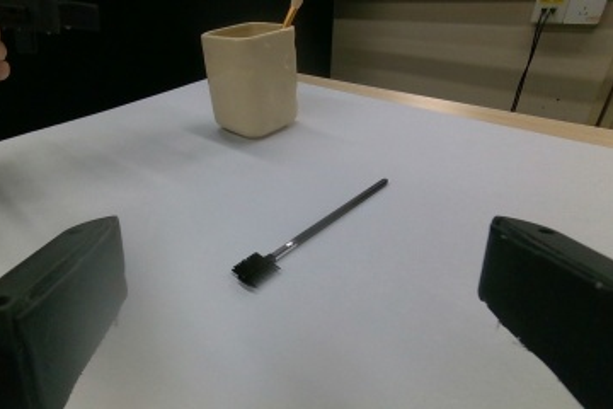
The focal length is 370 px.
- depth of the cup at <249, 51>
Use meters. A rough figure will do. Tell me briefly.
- From the lens, the cup at <249, 51> is about 0.36 meters away.
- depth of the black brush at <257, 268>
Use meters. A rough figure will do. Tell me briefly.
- From the lens, the black brush at <257, 268> is about 0.24 meters away.
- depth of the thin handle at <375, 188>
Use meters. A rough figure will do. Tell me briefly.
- From the lens, the thin handle at <375, 188> is about 0.31 meters away.
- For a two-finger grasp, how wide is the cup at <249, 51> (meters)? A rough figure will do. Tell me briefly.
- The width across the cup at <249, 51> works out to 0.09 meters.
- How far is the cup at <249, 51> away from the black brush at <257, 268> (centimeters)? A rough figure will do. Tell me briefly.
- Going straight from the cup at <249, 51> to the black brush at <257, 268> covers 23 centimeters.
